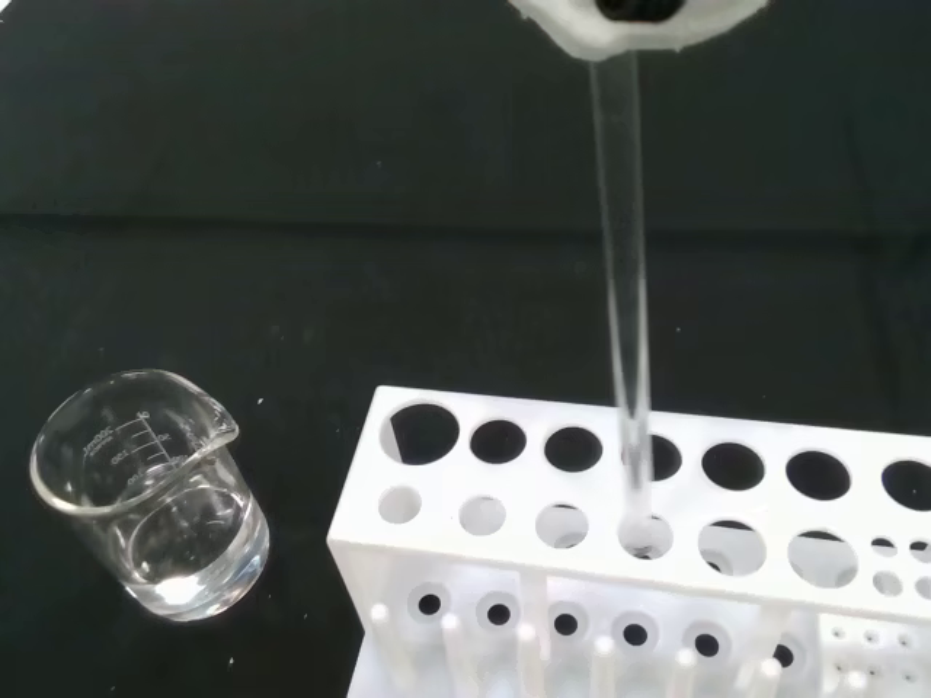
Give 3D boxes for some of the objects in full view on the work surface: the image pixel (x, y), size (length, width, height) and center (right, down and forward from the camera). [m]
- glass beaker: [140, 464], [0.070, 0.066, 0.101], [-0.129, 0.065, 0.382] m

